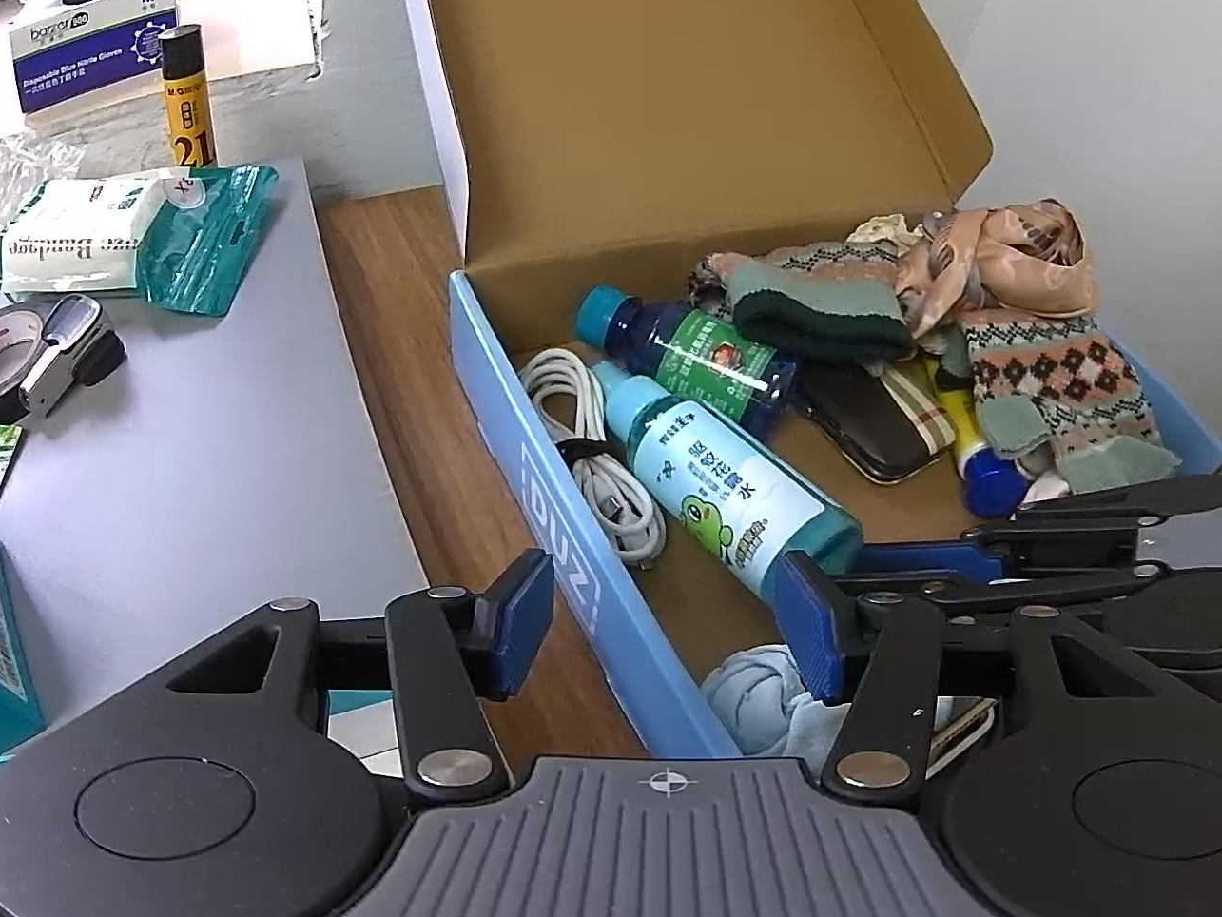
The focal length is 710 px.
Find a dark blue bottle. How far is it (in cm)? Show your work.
Position in the image: (676, 344)
Opposite edges: (584, 298), (788, 404)
Span in the image = √((788 − 584)² + (404 − 298)²) = 230 px
Real span ≈ 10.2 cm
Depth = focal length × real span ÷ span in the image = 710 × 10.2 ÷ 230 = 31.5 cm
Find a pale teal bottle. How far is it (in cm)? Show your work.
Position in the image: (740, 499)
Opposite edges: (678, 520), (748, 434)
Span in the image = √((748 − 678)² + (520 − 434)²) = 111 px
Real span ≈ 4.0 cm
Depth = focal length × real span ÷ span in the image = 710 × 4.0 ÷ 111 = 25.6 cm
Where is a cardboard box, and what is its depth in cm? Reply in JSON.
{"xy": [671, 57], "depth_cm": 36.8}
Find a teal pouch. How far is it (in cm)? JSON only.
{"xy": [201, 237], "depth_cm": 29.3}
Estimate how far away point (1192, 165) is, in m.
0.45
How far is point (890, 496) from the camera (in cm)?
31.0
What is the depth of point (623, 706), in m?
0.22
